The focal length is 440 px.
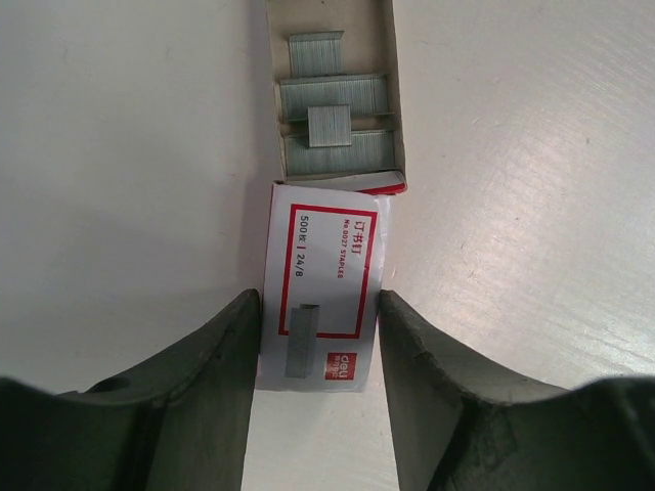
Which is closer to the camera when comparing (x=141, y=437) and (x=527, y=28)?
(x=141, y=437)

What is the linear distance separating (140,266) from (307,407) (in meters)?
0.077

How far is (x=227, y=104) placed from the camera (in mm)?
139

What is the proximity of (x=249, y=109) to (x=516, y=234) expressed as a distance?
101 mm

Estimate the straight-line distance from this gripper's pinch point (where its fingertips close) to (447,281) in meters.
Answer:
0.047

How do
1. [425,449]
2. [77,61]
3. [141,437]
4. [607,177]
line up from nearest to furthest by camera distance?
[141,437]
[425,449]
[77,61]
[607,177]

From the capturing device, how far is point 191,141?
14.0 cm

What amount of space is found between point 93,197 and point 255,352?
0.072 metres

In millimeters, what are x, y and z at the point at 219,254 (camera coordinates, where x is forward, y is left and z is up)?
(148, 36, -3)

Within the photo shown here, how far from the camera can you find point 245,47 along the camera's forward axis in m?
0.137

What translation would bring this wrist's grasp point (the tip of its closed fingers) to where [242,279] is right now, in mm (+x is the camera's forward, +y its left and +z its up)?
(1, 26, 7)

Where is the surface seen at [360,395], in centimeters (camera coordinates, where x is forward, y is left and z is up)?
(16.2, -1.2, -5.5)

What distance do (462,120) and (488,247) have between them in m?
0.045

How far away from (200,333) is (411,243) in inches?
3.18

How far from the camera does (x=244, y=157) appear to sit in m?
0.143

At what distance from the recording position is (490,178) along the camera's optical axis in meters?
0.152

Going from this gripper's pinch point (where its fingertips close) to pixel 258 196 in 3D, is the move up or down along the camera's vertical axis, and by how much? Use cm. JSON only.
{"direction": "up", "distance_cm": 3.5}

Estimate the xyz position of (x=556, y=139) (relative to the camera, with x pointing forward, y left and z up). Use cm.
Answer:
(15.2, -7.9, 3.7)

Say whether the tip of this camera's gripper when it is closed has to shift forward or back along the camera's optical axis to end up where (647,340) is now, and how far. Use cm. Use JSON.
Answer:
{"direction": "forward", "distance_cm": 2.1}

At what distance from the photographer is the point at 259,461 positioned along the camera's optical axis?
0.163 m

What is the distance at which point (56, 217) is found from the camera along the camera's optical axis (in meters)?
0.140

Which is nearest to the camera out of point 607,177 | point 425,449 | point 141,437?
point 141,437

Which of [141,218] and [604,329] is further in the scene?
[604,329]

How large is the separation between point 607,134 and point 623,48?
28mm

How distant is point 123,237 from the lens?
0.471ft

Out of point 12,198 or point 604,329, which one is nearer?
point 12,198

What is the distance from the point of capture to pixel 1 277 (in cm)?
14.2
